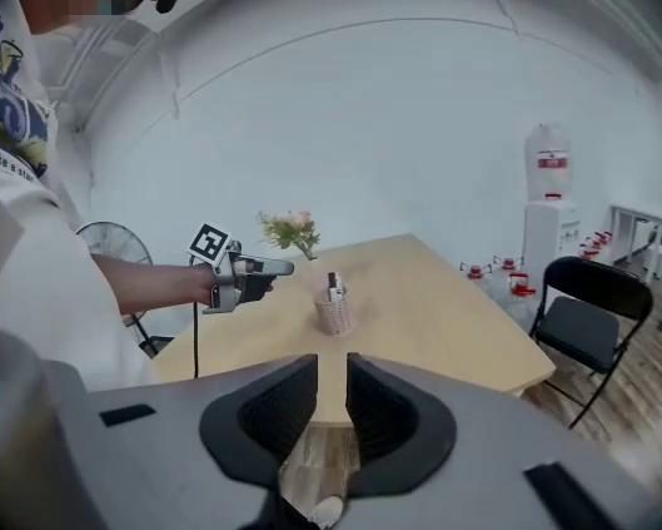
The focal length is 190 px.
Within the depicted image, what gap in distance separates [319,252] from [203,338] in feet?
2.547

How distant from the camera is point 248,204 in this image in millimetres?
1159

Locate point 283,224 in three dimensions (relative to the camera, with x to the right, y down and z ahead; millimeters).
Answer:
(-143, -120, 552)

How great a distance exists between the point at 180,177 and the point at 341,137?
122.3cm

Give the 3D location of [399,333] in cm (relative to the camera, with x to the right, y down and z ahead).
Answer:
(15.1, 15.2, 39.2)

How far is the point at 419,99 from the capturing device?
818 mm

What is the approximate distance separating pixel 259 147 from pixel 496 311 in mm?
1361

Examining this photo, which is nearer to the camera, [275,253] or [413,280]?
[413,280]

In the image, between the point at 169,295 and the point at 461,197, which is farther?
the point at 461,197

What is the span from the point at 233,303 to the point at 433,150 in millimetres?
1220

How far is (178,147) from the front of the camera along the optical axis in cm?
106.5

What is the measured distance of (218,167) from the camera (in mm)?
1093

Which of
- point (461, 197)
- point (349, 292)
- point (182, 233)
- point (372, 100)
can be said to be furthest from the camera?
point (182, 233)

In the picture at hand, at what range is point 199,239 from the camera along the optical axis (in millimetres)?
288

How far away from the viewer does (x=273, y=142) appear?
1.007 meters

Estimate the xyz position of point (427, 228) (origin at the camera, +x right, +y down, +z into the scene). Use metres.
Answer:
(0.591, -0.221, 1.075)

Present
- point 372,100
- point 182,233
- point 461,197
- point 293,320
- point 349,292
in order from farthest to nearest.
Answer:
1. point 182,233
2. point 461,197
3. point 372,100
4. point 349,292
5. point 293,320

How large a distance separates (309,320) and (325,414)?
0.281m

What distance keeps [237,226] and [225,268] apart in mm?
1076

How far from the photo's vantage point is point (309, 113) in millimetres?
926

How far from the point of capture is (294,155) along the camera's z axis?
1024 millimetres

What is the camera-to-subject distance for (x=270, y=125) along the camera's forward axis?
3.188 feet

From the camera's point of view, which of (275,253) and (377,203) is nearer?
(377,203)
